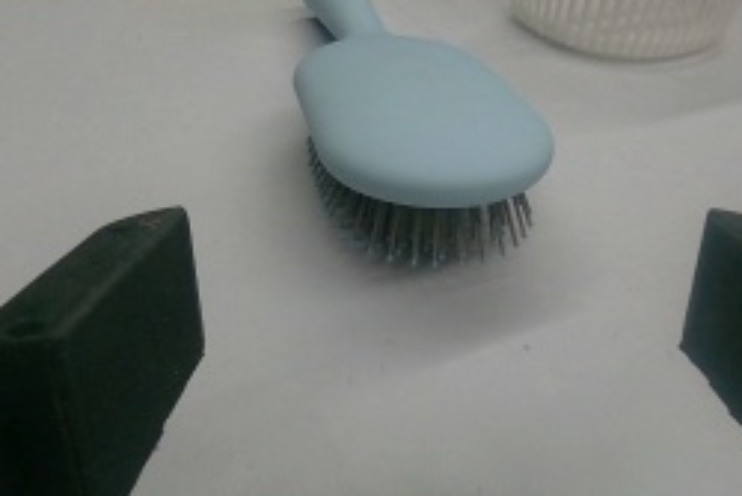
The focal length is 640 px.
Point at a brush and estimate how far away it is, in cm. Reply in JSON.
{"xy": [431, 144], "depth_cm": 17.4}
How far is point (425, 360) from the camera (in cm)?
17.4
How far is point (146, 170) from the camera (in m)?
0.226
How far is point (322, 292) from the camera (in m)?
0.190
